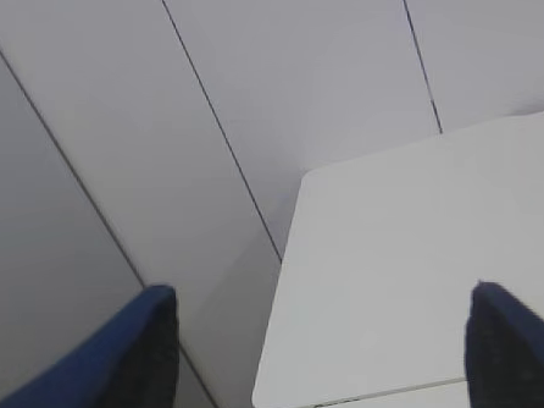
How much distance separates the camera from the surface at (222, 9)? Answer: about 100.5 cm
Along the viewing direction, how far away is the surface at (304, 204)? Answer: about 105.6 cm
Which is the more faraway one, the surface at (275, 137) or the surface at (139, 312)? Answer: the surface at (275, 137)
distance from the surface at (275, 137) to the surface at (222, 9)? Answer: about 25.2 cm
